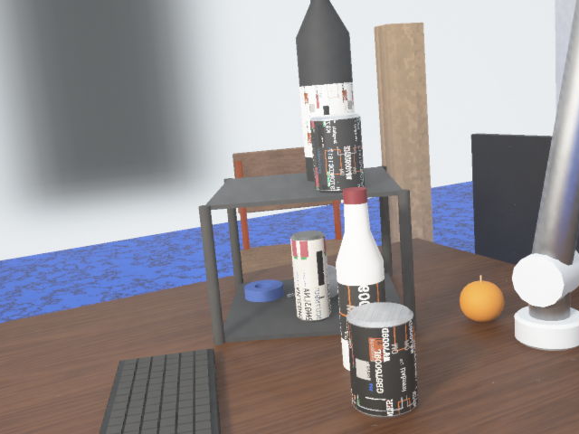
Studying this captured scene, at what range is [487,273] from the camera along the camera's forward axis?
1.22 meters

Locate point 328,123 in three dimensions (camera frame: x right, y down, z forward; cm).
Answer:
(5.6, -13.2, 94.3)

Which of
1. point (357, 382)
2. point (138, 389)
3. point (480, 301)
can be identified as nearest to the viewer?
point (357, 382)

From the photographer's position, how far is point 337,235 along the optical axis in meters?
2.73

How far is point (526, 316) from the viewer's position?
89.5cm

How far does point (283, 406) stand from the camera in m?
0.77

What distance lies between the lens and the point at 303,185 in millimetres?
1064

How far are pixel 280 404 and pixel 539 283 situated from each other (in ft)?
1.20

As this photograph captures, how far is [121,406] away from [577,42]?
677 millimetres

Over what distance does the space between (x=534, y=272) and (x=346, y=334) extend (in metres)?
0.26

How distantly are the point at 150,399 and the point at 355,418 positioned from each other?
24.0 cm

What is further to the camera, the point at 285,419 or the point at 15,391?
the point at 15,391

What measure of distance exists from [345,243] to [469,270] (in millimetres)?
494

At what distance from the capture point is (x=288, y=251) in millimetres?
2610

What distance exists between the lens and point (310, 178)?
1.10 metres

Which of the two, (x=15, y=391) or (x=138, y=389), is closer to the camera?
(x=138, y=389)

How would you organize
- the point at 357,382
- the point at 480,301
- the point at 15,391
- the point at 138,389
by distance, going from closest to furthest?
the point at 357,382, the point at 138,389, the point at 15,391, the point at 480,301

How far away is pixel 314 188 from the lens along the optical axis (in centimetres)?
102.6

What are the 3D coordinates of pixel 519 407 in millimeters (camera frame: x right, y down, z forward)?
(250, 207, 725)

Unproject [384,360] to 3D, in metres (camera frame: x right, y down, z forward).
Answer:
(0.101, 0.152, 0.710)

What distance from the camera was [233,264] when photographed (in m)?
1.25

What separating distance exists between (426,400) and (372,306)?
124 mm

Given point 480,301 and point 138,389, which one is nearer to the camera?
point 138,389
